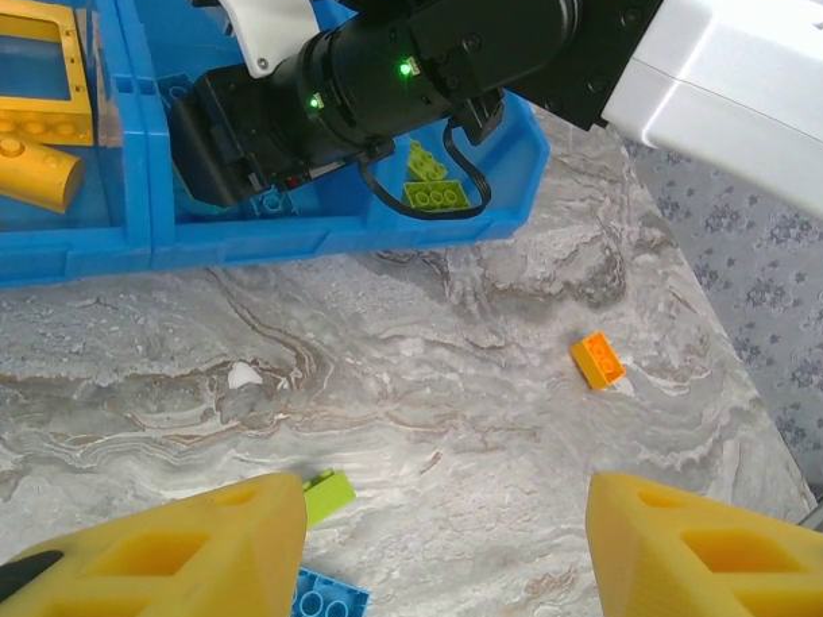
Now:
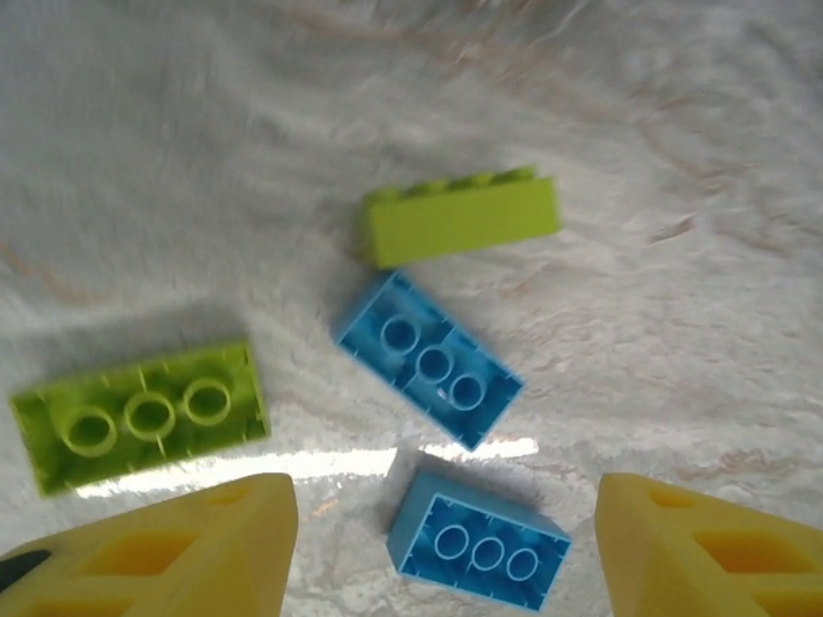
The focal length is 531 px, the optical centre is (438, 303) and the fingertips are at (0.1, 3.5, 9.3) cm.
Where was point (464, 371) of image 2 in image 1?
[332, 600]
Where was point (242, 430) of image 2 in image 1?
out of view
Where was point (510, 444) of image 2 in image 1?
out of view
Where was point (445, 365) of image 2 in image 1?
[318, 601]
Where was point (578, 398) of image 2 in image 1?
[414, 590]
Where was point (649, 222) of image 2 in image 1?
[415, 464]
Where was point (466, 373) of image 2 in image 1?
[333, 601]
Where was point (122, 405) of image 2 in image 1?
out of view
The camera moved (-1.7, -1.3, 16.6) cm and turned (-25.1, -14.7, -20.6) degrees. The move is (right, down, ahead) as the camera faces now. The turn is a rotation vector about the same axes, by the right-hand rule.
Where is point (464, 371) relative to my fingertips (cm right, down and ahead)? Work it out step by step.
Same point in image 1: (332, 600)
Lens distortion: too large to triangulate
Depth by eye ~ 18.4 cm
Right of the camera = (x - centre x) * depth / focal length = (464 - 438) * 18.4 / 531 = 0.9 cm
Down from the camera = (y - centre y) * depth / focal length = (371 - 303) * 18.4 / 531 = 2.4 cm
Offset = (right, down, depth) - fingertips = (0.9, 2.4, 18.4) - (0.1, 3.5, 9.3) = (0.8, -1.1, 9.1) cm
If I closed now, would that point be between the fingertips? no
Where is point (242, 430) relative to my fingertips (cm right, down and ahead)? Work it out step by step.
Same point in image 1: out of view, so can't triangulate
Depth by eye ~ 16.5 cm
Right of the camera = (x - centre x) * depth / focal length = (242 - 438) * 16.5 / 531 = -6.1 cm
Down from the camera = (y - centre y) * depth / focal length = (430 - 303) * 16.5 / 531 = 3.9 cm
Offset = (right, down, depth) - fingertips = (-6.1, 3.9, 16.5) - (0.1, 3.5, 9.3) = (-6.2, 0.4, 7.2) cm
If I closed now, would that point be between the fingertips? no
